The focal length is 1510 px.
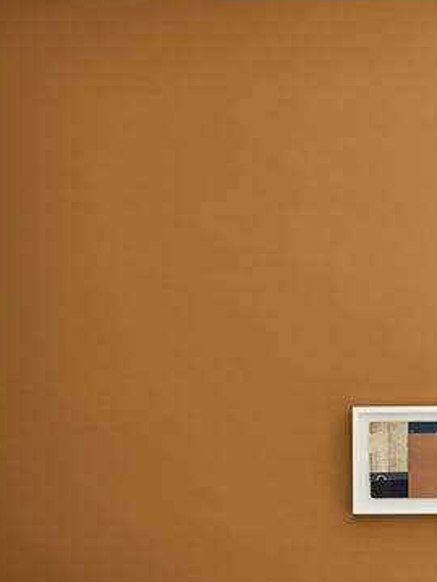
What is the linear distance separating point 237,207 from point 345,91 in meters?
0.57

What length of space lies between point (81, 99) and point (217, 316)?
914 mm

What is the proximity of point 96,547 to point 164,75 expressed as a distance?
5.56ft

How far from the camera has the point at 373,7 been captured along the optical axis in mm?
5476

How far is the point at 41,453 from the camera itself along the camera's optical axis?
17.4ft

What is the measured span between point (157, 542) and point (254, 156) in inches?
55.6

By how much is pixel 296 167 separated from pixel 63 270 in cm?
91

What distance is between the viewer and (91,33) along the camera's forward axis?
5.46m

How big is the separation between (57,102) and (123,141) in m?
0.27

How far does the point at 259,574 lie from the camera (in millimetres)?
5236

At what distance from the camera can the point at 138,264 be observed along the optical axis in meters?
5.38

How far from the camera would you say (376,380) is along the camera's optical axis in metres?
5.32

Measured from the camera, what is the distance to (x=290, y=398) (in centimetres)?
531

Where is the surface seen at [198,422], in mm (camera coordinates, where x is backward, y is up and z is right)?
(-5304, -464, -71)

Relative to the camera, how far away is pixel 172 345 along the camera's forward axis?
5.34 metres

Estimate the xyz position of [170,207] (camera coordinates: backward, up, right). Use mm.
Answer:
(-5398, 295, -170)

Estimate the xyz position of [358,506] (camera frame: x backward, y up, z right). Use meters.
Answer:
(-5.24, -0.75, 0.49)

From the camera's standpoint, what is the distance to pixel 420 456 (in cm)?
526
